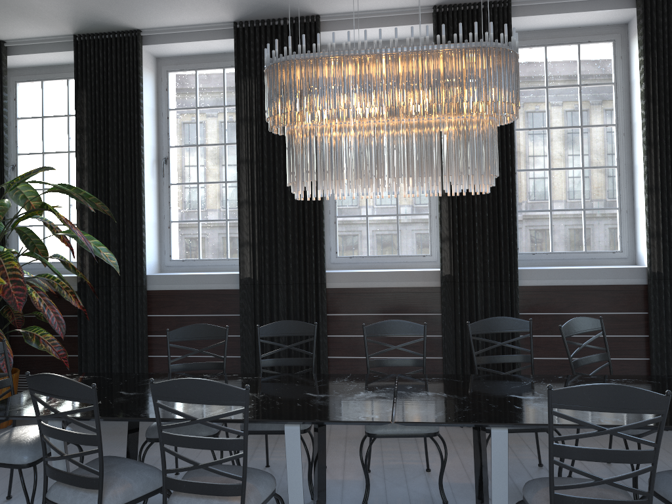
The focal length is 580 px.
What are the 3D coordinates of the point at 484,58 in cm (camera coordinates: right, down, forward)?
(68, -78, 267)

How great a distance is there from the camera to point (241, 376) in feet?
11.0

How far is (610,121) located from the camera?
481 cm

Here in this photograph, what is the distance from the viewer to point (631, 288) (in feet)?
14.5

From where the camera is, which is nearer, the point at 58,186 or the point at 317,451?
the point at 317,451

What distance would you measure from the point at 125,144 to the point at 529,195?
11.3 ft

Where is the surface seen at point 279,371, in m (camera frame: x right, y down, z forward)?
(-0.46, 1.16, 4.74)

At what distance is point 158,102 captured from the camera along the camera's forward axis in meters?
5.37

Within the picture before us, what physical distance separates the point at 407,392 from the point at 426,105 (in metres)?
1.41

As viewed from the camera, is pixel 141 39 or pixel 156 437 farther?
pixel 141 39

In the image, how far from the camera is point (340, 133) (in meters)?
2.80

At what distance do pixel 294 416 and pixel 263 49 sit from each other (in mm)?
3221

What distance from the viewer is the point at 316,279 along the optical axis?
4.76 meters

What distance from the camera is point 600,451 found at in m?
2.04

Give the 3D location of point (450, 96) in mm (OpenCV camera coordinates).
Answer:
(526, -605, 2669)

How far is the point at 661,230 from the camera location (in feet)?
14.2

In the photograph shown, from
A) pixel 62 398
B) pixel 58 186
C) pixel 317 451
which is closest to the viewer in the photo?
pixel 62 398

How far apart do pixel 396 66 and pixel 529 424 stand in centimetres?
168

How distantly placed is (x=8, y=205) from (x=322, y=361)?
255 cm

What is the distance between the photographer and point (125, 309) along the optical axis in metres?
4.96

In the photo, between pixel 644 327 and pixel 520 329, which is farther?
pixel 644 327

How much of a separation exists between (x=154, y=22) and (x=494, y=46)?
10.5 ft

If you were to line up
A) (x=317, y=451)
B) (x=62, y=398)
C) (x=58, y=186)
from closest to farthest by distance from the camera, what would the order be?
(x=62, y=398)
(x=317, y=451)
(x=58, y=186)
